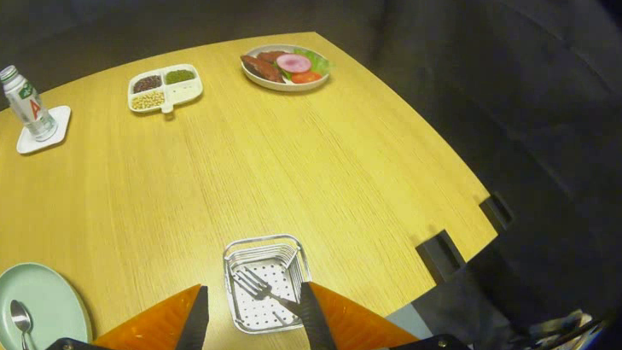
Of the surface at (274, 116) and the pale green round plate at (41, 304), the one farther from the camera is the surface at (274, 116).
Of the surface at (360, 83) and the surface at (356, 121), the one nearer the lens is the surface at (356, 121).
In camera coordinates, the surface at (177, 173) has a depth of 39.7cm.
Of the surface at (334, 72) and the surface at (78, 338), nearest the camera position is the surface at (78, 338).
